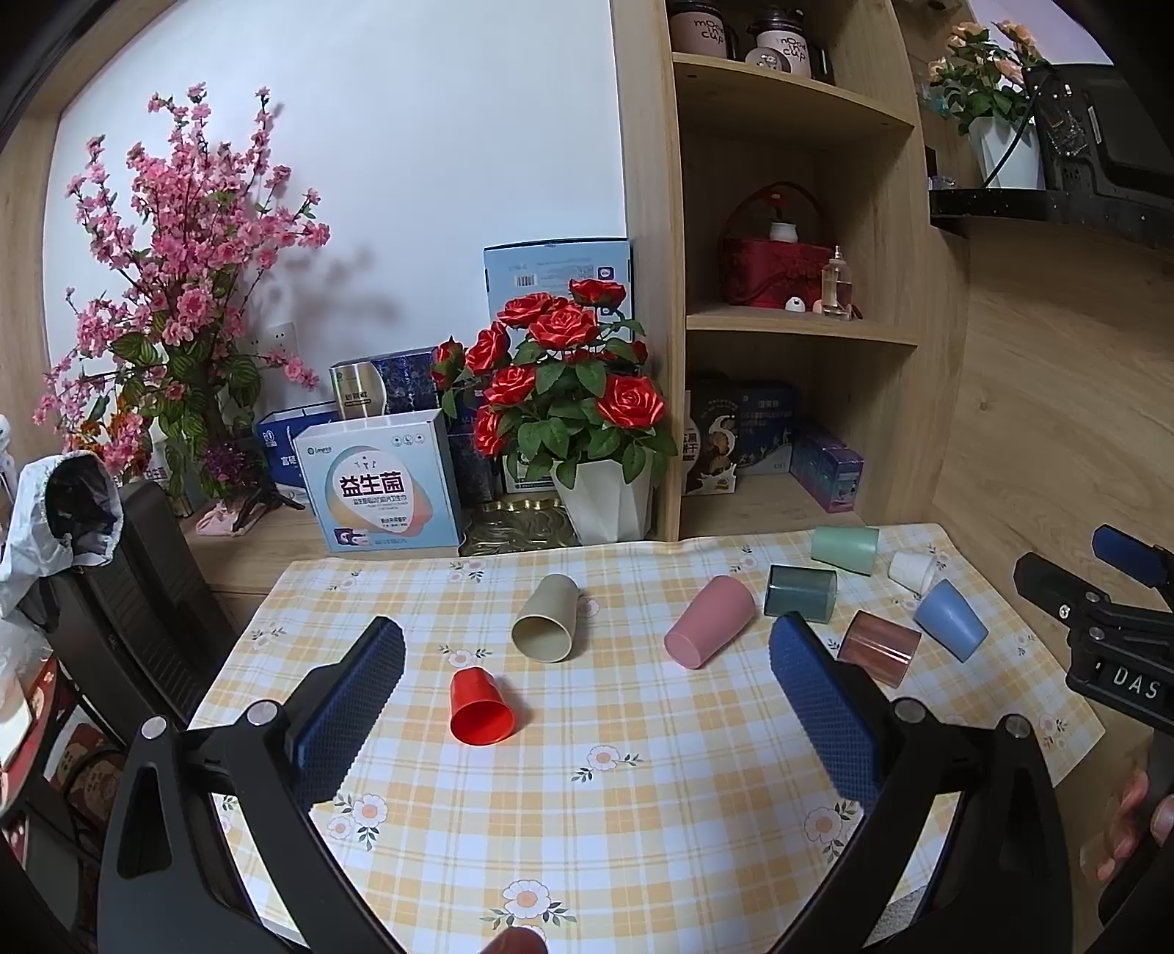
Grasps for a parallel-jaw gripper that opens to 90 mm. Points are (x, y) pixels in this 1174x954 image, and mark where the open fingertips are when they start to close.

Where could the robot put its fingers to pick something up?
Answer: [[444, 710], [508, 691]]

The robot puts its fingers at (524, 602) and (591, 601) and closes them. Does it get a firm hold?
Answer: Yes

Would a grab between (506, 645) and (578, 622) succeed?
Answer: No

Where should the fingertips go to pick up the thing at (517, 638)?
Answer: [[507, 627], [580, 640]]

